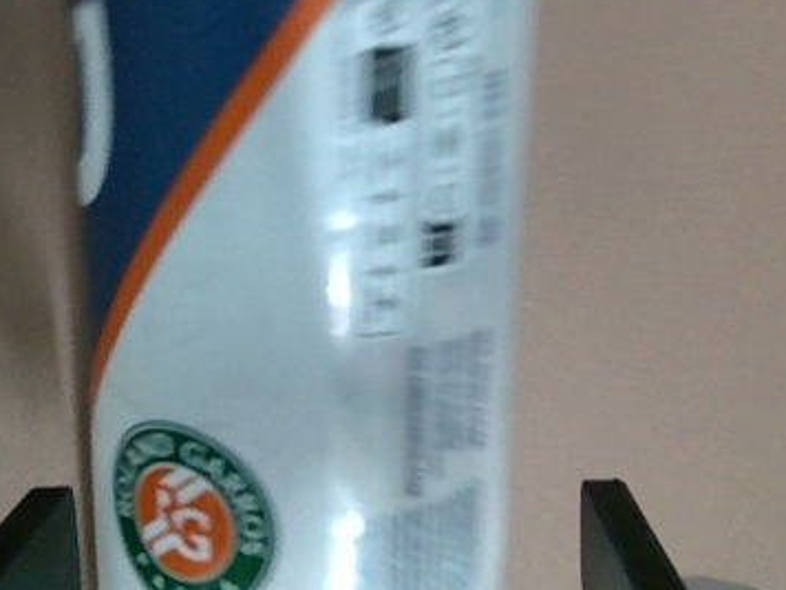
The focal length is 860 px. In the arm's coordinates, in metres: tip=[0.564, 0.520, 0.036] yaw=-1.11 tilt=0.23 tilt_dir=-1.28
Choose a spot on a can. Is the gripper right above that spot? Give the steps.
Can: pixel (301, 16)
Spot straight below the gripper: (330, 498)
Gap right in the image ≈ -0.008 m
Gap up in the image ≈ 0.089 m
Image right, in the arm's axes = (cos(yaw), sin(yaw)) = (cos(-1.11), sin(-1.11)) = (0.445, -0.896)
Image up, in the arm's axes = (-sin(yaw), cos(yaw)) = (0.896, 0.445)
Move = gap right * image right + gap up * image up = -0.008 * (0.445, -0.896) + 0.089 * (0.896, 0.445) = (0.076, 0.047) m
Target = tip + move = (0.564, 0.520) + (0.076, 0.047) = (0.640, 0.567) m
Distance to move = sqrt(0.076^2 + 0.047^2) = 0.089 m
Lined up (within 0.02 m)? 0.089 >= 0.02, so no
